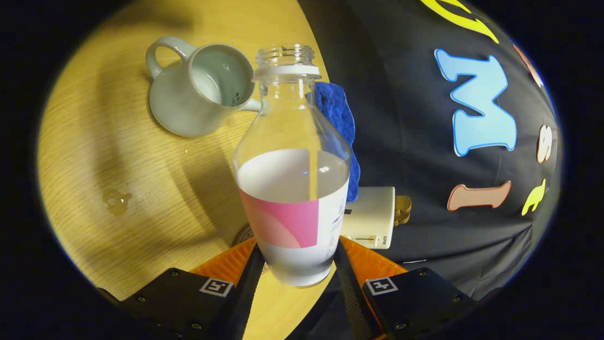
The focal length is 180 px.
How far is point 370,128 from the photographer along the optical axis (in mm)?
454

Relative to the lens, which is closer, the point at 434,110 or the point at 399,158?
the point at 434,110

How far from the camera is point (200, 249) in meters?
0.156

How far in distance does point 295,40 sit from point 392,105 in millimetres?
317

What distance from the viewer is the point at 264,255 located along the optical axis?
11.0 centimetres

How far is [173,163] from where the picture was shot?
14.2 cm

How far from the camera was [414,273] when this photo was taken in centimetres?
6.3

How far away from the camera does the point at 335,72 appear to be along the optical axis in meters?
0.420

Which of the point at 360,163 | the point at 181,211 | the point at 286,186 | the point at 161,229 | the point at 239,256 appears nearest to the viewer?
the point at 286,186

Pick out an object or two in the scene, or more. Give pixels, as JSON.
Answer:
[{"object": "lidless teapot", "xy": [200, 91]}, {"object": "uncapped water bottle", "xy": [294, 181]}]

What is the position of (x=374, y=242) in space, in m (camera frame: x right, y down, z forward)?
(0.163, 0.187, 0.341)

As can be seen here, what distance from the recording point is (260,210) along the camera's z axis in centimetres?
7.9

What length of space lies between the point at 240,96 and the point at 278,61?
0.344 ft

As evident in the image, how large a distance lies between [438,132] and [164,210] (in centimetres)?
59.0

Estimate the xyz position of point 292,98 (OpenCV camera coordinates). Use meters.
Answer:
(-0.004, -0.036, 0.072)

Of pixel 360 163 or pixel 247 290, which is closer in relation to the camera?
pixel 247 290

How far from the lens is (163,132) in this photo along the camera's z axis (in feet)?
0.428

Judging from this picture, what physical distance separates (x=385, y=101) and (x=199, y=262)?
1.770 feet
